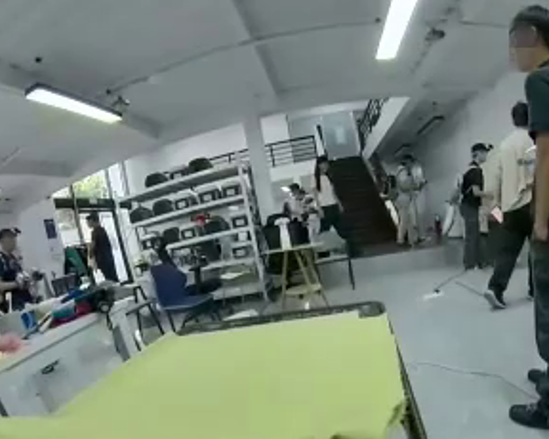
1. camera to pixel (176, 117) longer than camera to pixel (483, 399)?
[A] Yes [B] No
A
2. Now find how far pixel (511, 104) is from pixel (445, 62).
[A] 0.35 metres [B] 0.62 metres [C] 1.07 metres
C
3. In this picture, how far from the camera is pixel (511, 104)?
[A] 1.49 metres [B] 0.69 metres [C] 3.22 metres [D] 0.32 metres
C
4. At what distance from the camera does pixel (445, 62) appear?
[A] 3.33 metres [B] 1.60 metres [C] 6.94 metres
A
